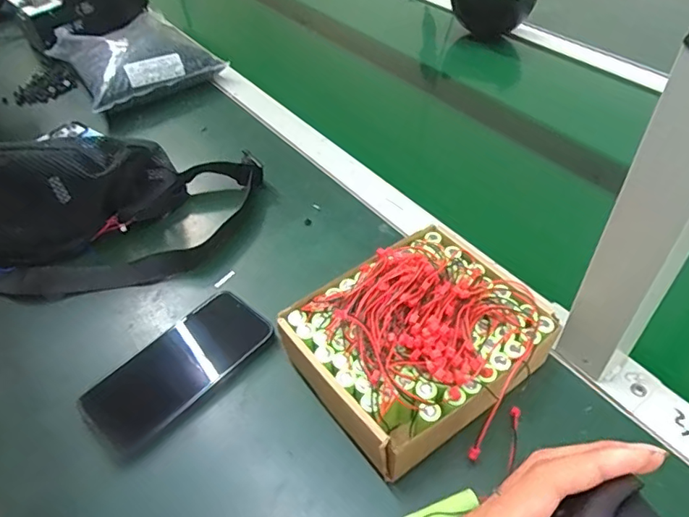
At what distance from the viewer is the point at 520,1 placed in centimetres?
77.2

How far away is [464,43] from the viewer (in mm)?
845

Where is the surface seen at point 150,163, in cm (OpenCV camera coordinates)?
(-19.7, -9.7, 53.0)

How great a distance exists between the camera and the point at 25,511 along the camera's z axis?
353mm

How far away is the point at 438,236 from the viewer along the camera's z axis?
435 millimetres

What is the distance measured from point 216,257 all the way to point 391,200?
0.190 m

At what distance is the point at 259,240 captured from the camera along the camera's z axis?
516 mm

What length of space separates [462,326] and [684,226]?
0.468ft

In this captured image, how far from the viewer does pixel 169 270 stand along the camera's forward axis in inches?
19.27

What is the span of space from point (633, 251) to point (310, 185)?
0.344 metres

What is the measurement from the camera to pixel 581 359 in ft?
1.281

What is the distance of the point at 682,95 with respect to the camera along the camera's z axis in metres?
0.247

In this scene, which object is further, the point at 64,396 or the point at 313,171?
the point at 313,171

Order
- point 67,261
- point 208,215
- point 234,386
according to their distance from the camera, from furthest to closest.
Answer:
point 208,215
point 67,261
point 234,386

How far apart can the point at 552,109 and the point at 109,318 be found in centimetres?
79.4

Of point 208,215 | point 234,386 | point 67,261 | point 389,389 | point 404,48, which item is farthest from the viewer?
point 404,48

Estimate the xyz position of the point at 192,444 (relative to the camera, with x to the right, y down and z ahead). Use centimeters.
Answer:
(-11.1, 13.5, 37.9)

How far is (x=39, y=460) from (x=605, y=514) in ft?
1.213

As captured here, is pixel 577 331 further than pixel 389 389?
Yes

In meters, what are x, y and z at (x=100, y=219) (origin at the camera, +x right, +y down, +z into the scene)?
(-0.238, -0.039, 0.508)

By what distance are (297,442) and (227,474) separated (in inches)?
2.06

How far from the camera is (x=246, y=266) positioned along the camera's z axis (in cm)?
50.0
